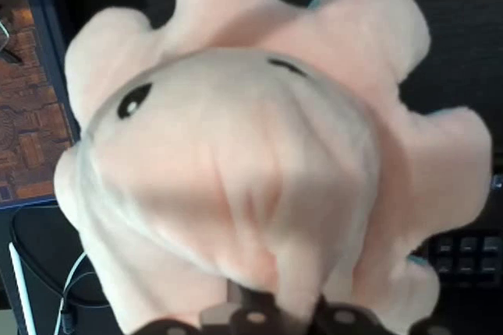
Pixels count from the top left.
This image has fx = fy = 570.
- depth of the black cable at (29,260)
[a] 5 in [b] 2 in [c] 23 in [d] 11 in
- [c]
